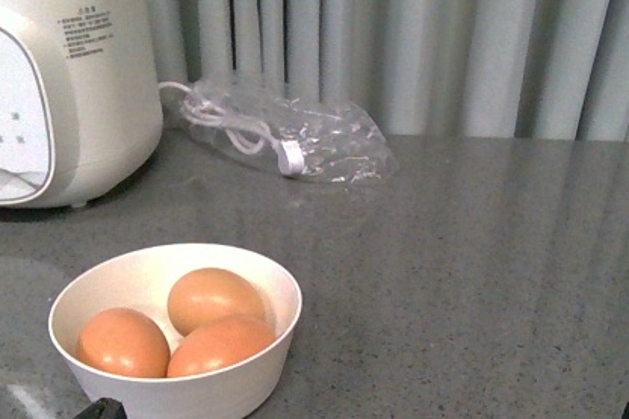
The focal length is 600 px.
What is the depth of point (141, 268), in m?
0.33
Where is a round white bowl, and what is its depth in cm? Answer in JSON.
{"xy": [188, 404], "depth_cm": 25.4}
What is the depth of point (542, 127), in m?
0.70
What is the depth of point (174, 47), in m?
0.65
